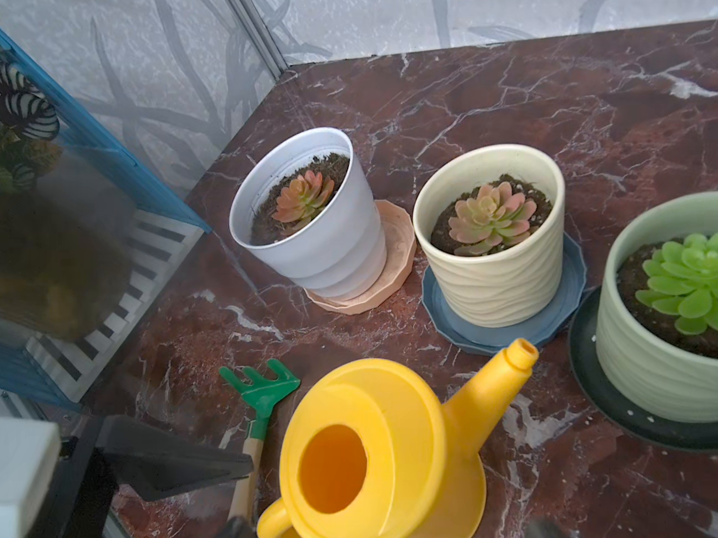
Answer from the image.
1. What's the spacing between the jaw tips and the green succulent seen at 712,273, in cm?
21.1
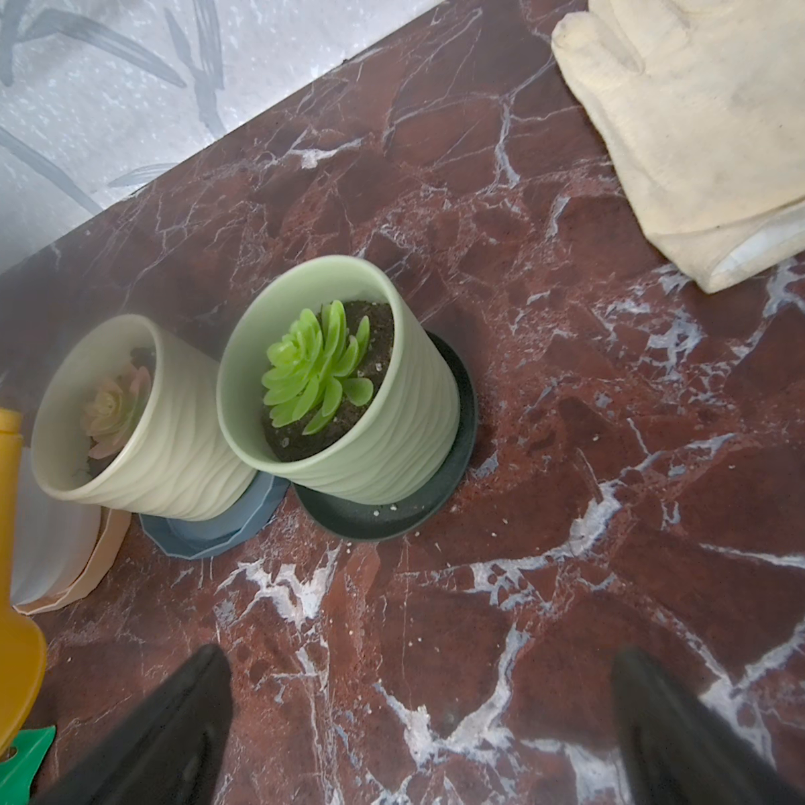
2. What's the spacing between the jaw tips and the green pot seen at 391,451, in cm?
11.9
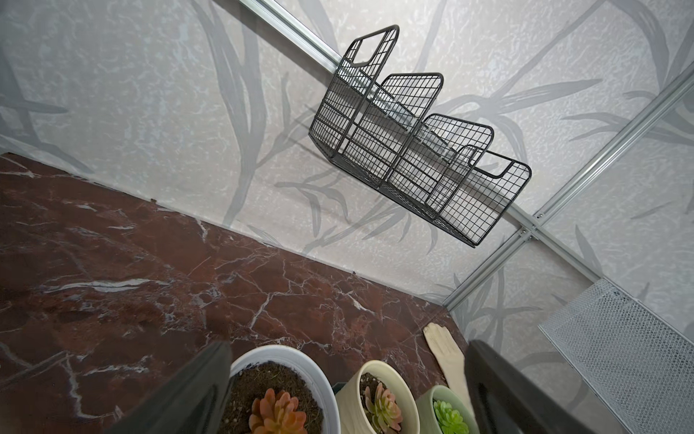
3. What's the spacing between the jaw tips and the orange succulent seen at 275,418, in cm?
19.2
